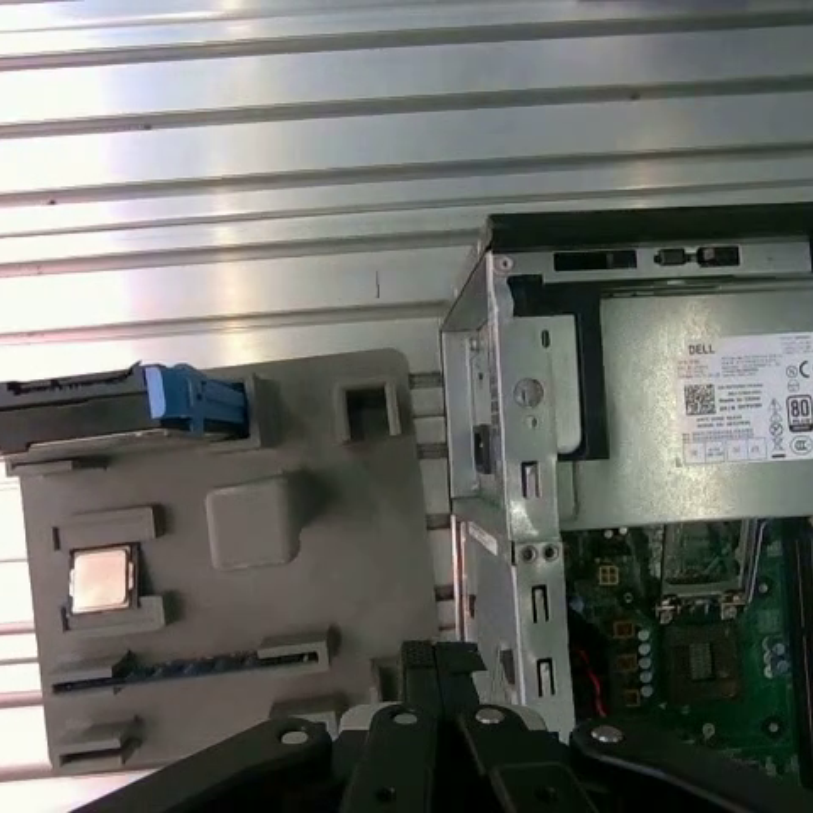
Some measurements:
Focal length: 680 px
Would you say the processor chip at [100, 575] is wider than 0.9 inches? yes
Is the processor chip farther from the camera or closer to it than the blue bracket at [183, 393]? farther
quick one: in the image, would the processor chip go down or up to get to the blue bracket? up
